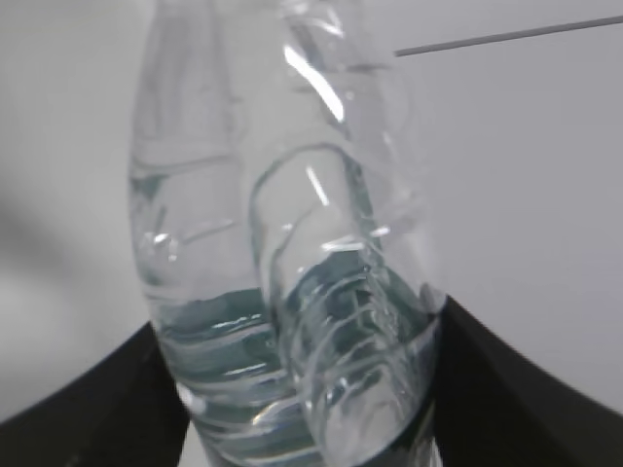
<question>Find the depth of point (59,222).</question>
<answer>23.2 cm</answer>
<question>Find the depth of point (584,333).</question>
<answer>31.4 cm</answer>
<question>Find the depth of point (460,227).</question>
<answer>35.4 cm</answer>
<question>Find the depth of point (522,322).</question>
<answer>32.4 cm</answer>
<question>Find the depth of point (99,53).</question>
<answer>26.4 cm</answer>
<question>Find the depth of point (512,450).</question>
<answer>7.0 cm</answer>
